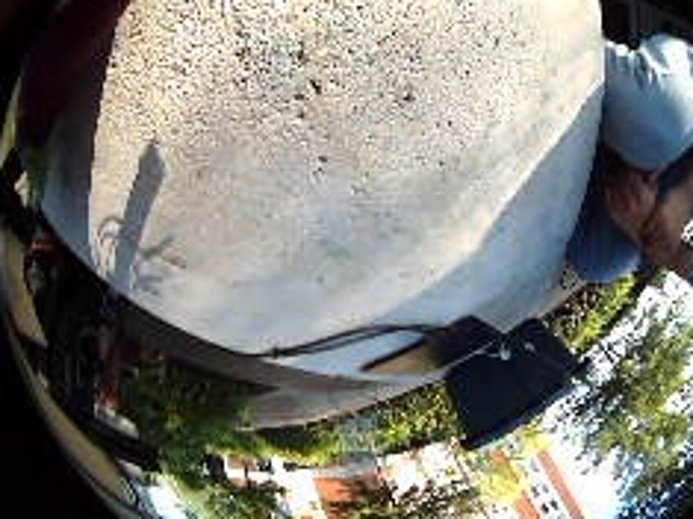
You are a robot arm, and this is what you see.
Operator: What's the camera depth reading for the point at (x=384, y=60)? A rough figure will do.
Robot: The depth is 8 centimeters.
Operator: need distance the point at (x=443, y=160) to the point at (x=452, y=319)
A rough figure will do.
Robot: Around 31 centimeters, point to point.
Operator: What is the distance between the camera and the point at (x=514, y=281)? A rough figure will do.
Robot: Roughly 33 centimeters from the viewpoint.
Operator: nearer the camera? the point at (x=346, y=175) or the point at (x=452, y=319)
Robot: Going with the point at (x=346, y=175).
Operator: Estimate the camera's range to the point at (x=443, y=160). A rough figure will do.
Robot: Approximately 13 centimeters.
